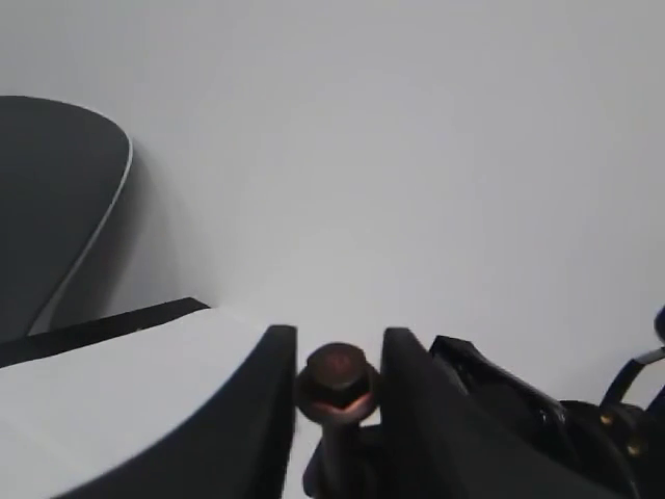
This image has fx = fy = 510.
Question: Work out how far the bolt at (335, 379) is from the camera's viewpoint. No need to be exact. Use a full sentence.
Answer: The camera is separated from the bolt at (335, 379) by 11 cm.

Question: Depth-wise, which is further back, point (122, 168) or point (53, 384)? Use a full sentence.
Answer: Of point (122, 168) and point (53, 384), the one sitting further away is point (122, 168).

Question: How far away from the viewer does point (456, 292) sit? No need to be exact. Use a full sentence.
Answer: In this image, the depth of point (456, 292) is roughly 67 cm.

